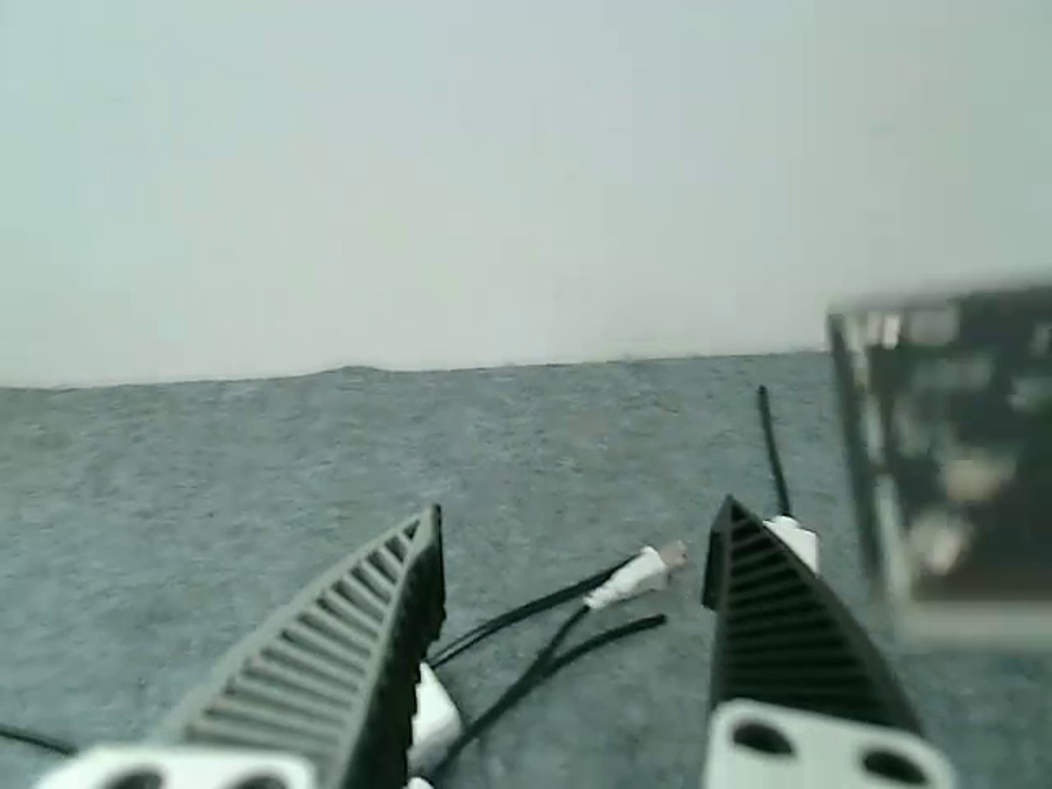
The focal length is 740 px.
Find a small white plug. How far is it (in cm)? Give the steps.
Position in the image: (645, 574)
Edge pixels: (606, 607), (682, 543)
Span in the image = sqrt((682 - 606)**2 + (607 - 543)**2) = 99 px
Physical span ~ 4.7 cm
Distance = focal length * physical span / span in the image = 740 * 4.7 / 99 = 35.1 cm
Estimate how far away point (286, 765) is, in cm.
7.1
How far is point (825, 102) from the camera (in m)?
0.414
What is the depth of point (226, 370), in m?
0.500
